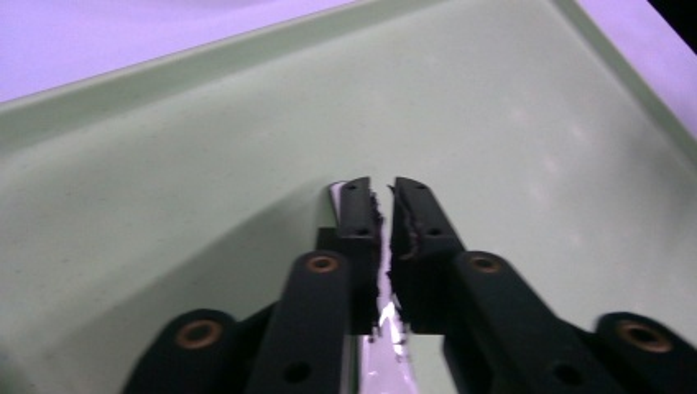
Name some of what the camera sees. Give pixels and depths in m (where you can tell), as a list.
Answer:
- white handle [387, 314]
- pale green tray floor [166, 164]: 0.113 m

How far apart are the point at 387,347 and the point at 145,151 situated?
9.4 centimetres

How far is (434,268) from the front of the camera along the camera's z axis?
0.076 metres

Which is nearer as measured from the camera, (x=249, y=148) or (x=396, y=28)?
(x=249, y=148)

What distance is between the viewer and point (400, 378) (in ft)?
0.315

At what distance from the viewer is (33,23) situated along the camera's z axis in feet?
0.382

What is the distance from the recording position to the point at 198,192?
11.4 cm

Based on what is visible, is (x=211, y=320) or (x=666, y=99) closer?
(x=211, y=320)

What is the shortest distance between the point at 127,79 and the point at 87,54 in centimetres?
2.7

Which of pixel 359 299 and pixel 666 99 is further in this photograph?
pixel 666 99

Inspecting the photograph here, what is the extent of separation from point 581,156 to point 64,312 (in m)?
0.250

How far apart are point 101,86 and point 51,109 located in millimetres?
14

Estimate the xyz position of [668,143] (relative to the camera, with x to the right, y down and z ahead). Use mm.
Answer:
(241, -41, 267)

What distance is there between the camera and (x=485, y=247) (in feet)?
0.508

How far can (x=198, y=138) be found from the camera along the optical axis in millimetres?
121

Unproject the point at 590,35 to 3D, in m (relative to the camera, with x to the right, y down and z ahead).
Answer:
(0.187, -0.125, 0.273)

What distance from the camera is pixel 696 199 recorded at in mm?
251

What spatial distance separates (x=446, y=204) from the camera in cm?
15.5
